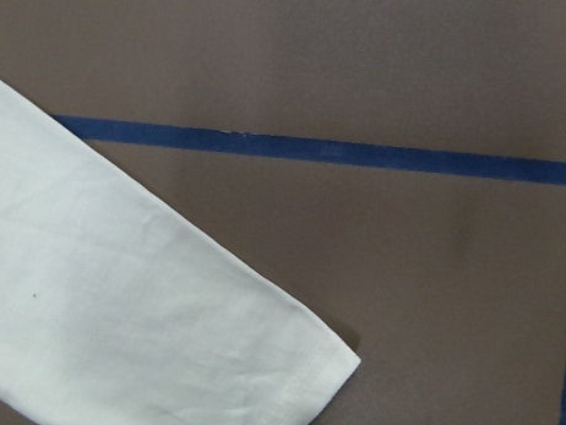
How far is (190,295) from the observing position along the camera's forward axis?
0.264 m

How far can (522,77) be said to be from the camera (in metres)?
0.249

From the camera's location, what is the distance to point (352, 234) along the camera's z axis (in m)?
0.260

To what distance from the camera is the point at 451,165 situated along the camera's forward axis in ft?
0.830

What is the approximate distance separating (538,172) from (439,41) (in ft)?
0.239

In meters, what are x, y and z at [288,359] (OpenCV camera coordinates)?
(0.003, 0.068, 0.258)

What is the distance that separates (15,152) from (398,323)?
7.71 inches

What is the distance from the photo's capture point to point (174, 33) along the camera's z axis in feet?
0.869

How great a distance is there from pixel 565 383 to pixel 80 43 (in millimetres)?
273

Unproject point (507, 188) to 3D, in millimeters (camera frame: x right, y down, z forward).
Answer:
(101, -11, 251)

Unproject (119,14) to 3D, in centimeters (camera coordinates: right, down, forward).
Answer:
(-7.5, -9.1, 26.7)

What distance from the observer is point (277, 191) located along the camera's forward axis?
0.863 ft

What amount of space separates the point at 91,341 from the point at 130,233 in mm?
55

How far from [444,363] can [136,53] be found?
7.95 inches

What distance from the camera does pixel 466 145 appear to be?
0.828ft

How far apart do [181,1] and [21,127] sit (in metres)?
0.095

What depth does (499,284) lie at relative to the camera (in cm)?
25.4

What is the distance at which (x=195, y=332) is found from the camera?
26.3 cm
